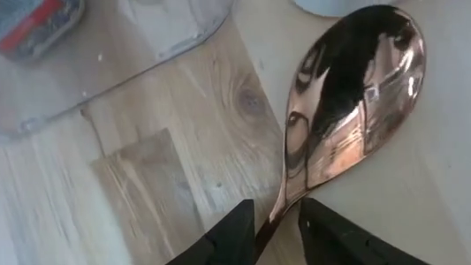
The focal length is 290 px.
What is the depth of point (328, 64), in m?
0.09
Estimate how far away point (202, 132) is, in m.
0.11
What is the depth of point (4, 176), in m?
0.12
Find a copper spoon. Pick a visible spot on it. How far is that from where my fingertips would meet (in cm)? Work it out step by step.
Where the fingertips would meet: pixel (281, 211), depth ≈ 11.0 cm
Copper spoon: pixel (351, 88), depth ≈ 9.1 cm
Forward = object depth - fingertip depth = 9.1 - 11.0 = -1.9 cm
Right of the fingertips ≈ 2.1 cm
Down from the fingertips ≈ -4.2 cm
Distance = sqrt(forward^2 + right^2 + down^2) = sqrt((-1.9)^2 + 2.1^2 + (-4.2)^2) = 5.1 cm
